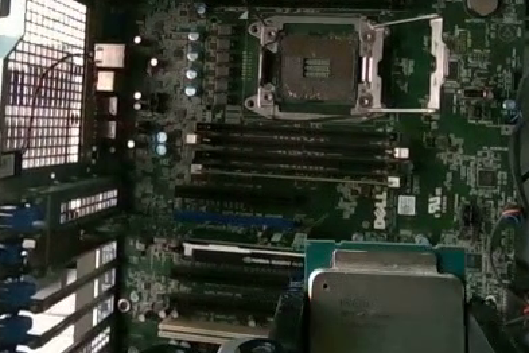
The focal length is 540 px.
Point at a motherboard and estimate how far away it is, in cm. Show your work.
Pixel: (318, 93)
Endpoints: (124, 153), (508, 137)
Apparent span = sqrt((508 - 124)^2 + (153 - 137)^2) = 384 px
Real span: about 27.8 cm
Distance from the camera = focal length * real span / apparent span = 540 * 27.8 / 384 = 39.1 cm
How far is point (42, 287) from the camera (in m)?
0.310
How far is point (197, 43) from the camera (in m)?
0.405
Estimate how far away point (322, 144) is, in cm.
38.6
